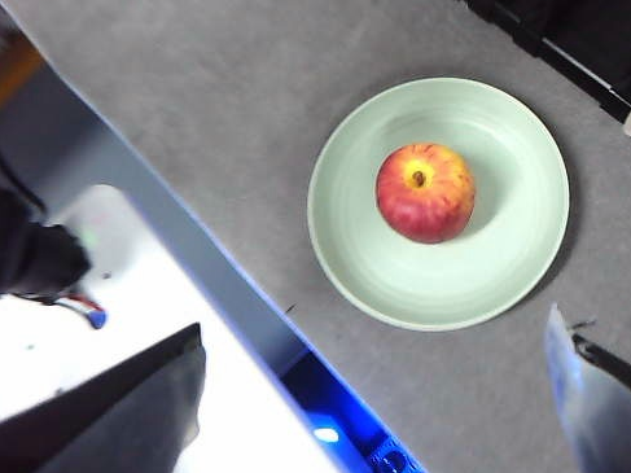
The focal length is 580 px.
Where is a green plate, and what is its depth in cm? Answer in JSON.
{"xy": [458, 283], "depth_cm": 44.0}
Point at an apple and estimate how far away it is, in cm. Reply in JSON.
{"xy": [424, 179], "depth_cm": 40.2}
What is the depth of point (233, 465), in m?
0.451
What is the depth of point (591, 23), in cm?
46.6
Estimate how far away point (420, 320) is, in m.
0.430
